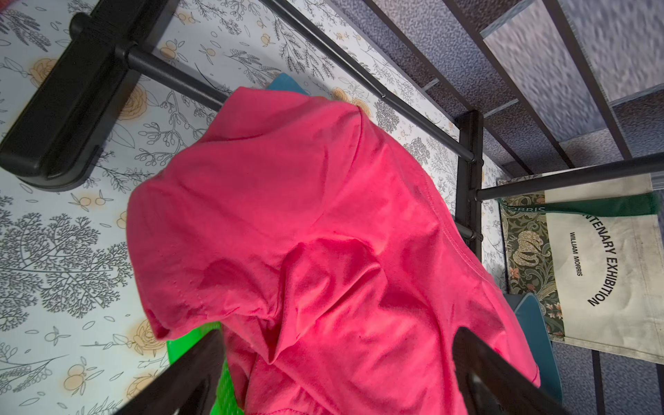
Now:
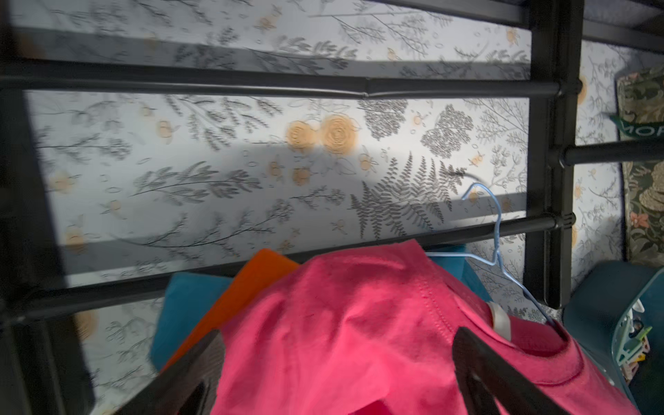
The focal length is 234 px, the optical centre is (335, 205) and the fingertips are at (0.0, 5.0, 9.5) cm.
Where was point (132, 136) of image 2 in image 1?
[244, 28]
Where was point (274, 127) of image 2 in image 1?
[327, 83]
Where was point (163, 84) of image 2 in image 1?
[284, 10]
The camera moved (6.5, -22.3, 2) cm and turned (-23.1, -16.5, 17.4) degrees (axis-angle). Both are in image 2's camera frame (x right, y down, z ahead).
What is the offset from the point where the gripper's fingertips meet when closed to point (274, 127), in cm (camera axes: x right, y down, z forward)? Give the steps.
In image 1: (327, 83)
Lens distortion: small
With the camera's turn undone = (327, 83) rotated by (23.1, 16.5, -17.4) degrees = (336, -80)
Shift in y = -80 − 127 = -207 px
Pixels from centre = -80 − 205 = -285 px
Depth = (focal length × move down − pixels from centre × move ahead) ÷ shift = (234 × (-22.3) − (-285) × 2) ÷ (-207) = (-5218.2 − (-570)) ÷ (-207) = -4648.2 ÷ (-207) = 22.5 cm
Right of the camera ≈ -5.9 cm
Down from the camera ≈ -7.1 cm
From the fingertips = (right, down, depth) − fingertips = (-5.9, -7.1, 22.5) − (0.0, 5.0, 9.5) = (-5.9, -12.1, 13.0) cm
Would closing now pinch that exact spot? no
